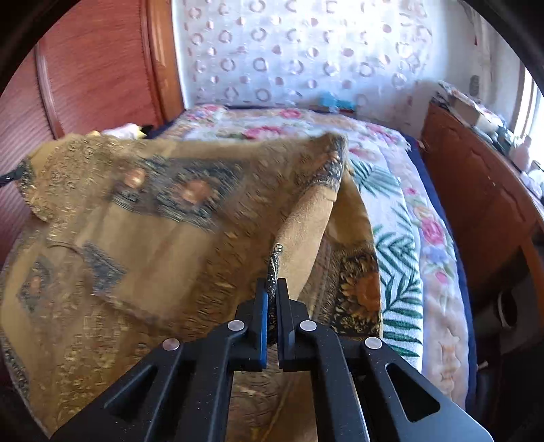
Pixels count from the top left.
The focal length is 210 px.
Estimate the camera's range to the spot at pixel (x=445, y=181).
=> Roughly 105.6 centimetres.
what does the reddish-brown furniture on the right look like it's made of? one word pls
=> Wood
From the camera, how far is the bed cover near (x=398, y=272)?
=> It's 15.3 centimetres away.
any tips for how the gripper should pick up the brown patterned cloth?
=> Pinch a raised fold or an edge and lift slowly so it doesn't snag or drag the layer below.
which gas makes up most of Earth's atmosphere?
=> Nitrogen
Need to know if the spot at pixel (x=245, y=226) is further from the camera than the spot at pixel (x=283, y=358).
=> yes
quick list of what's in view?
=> A brown patterned cloth draped over a floral bed, a patterned light curtain behind it, wooden furniture on both sides with clutter on the right one, and black gripper fingers in front.
